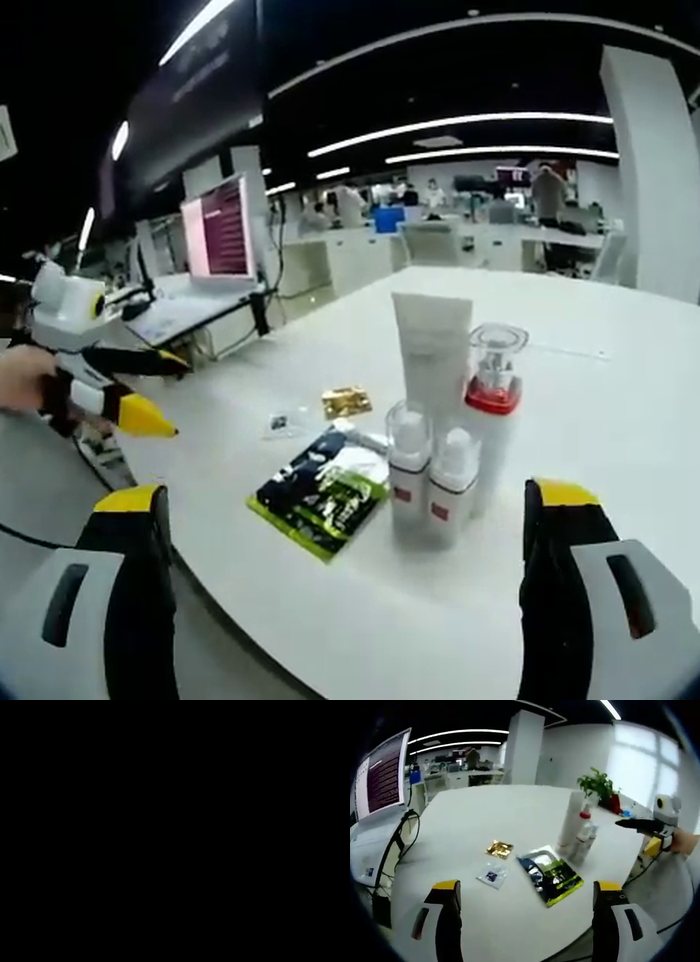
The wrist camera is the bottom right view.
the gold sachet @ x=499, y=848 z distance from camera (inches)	12.8
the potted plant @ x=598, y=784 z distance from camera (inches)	32.5
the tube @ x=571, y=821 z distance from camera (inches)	11.0
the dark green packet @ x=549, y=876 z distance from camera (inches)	10.2
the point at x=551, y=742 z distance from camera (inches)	111.7
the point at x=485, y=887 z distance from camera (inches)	8.5
